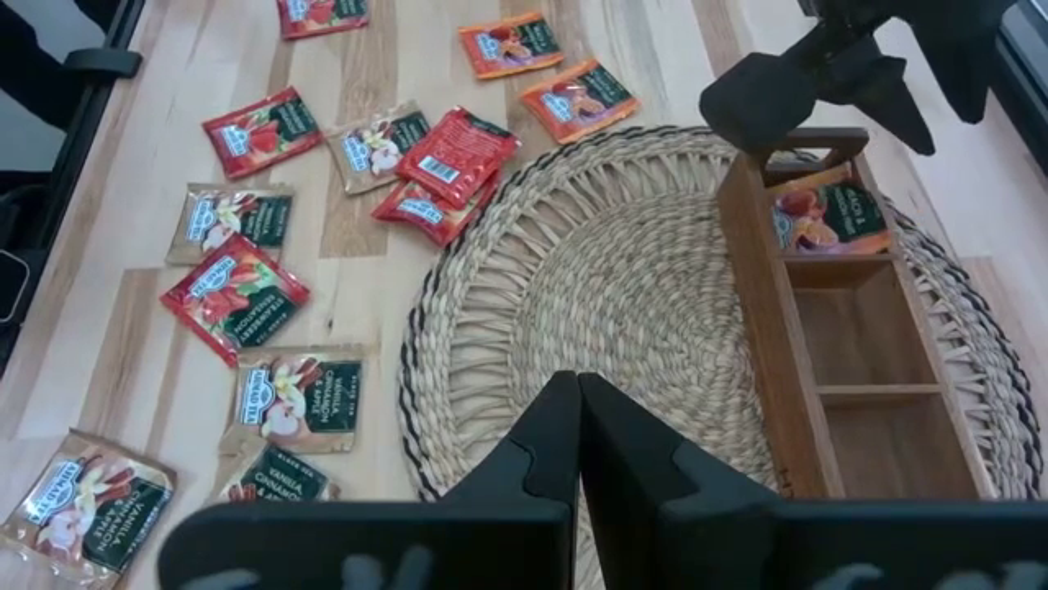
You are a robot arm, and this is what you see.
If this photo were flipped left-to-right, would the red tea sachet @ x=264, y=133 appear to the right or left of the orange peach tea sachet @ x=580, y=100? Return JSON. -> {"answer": "right"}
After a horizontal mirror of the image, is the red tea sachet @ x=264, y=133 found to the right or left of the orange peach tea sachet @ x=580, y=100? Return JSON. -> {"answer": "right"}
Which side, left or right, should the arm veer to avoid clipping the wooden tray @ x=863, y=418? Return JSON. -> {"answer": "left"}
